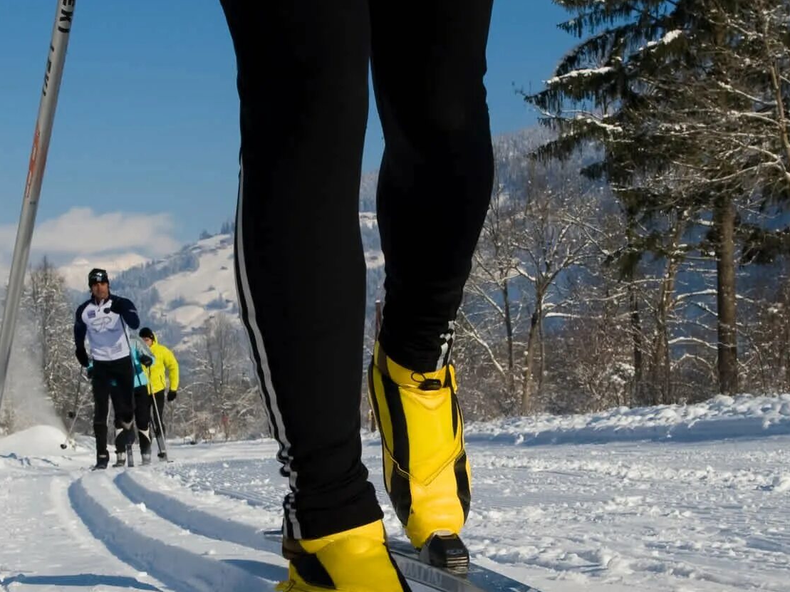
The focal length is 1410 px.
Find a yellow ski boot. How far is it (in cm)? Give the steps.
Position in the image: (423, 457)
Edge pixels: (380, 343), (453, 570)
Span in the image = √((453 − 380)² + (570 − 343)²) = 238 px
Physical span ≈ 26.5 cm
Distance = focal length × physical span / span in the image = 1410 × 26.5 / 238 = 157.0 cm
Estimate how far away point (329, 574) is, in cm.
120.6
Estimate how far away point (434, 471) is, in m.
1.581
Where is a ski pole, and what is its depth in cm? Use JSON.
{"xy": [60, 40], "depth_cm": 186.5}
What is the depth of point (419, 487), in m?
1.571
